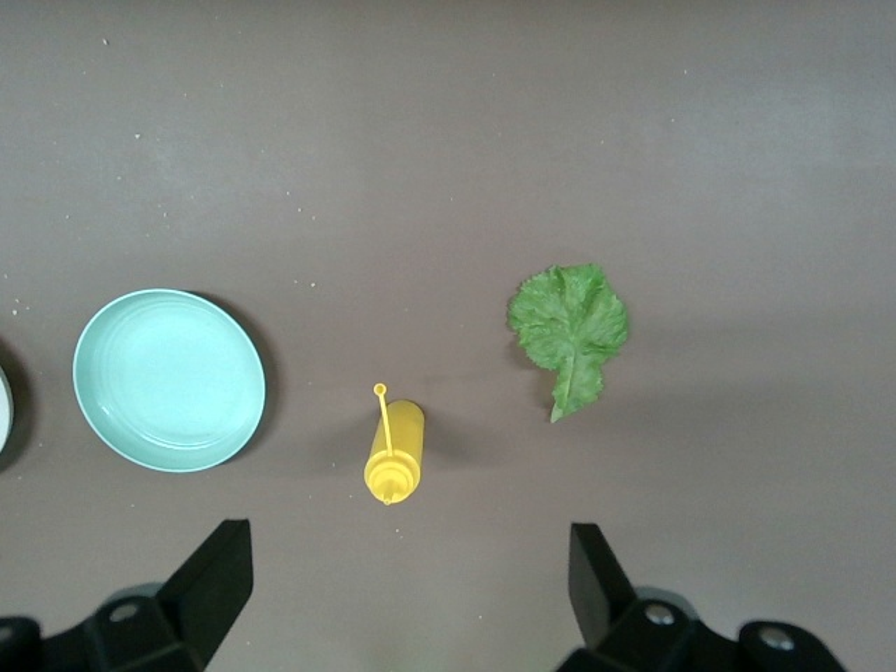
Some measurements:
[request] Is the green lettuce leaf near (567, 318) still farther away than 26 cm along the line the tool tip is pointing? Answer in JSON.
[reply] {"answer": true}
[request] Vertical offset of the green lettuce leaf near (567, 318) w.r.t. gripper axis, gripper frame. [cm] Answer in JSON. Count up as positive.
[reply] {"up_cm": 3.3}
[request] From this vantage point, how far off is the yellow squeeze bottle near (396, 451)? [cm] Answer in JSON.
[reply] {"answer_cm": 46.2}
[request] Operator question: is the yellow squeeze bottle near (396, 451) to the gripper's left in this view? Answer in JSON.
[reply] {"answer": true}
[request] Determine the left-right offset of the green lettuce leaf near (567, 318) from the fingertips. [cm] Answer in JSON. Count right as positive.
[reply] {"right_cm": 13.6}
